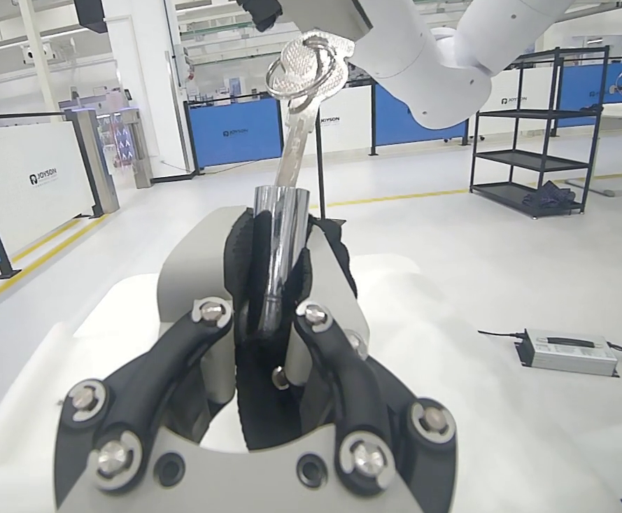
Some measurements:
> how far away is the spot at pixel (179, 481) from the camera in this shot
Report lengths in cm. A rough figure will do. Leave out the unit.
6
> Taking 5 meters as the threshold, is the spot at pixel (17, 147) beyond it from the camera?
No.
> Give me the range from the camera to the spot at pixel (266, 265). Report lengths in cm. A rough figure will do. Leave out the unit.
11
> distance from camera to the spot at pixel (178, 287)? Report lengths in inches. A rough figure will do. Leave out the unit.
3
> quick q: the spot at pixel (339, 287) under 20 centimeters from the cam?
Yes.
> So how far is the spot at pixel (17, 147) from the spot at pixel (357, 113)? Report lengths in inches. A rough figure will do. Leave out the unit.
169
